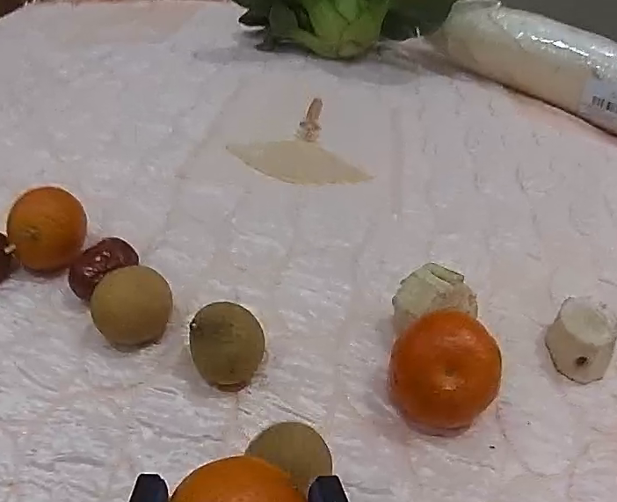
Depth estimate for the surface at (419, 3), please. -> ~379 millimeters
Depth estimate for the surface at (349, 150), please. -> ~291 millimeters
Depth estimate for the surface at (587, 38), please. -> ~352 millimeters
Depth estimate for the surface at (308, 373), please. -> ~173 millimeters
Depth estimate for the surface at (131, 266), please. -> ~189 millimeters
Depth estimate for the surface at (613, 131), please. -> ~363 millimeters
